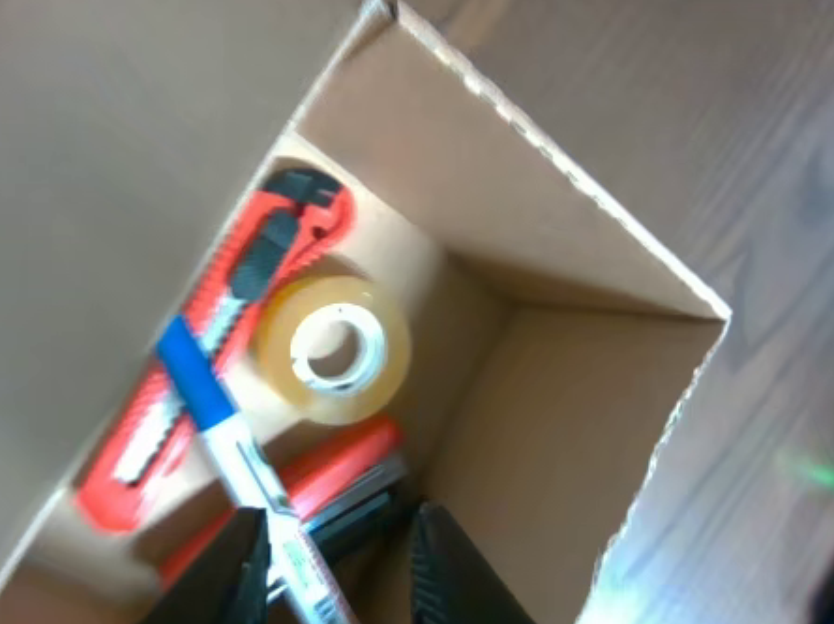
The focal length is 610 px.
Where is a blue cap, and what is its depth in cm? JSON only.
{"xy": [180, 351], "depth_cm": 19.8}
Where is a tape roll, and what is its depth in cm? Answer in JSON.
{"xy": [334, 310], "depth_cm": 22.3}
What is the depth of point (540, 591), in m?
0.180
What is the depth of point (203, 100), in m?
0.134
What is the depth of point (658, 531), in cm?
31.0
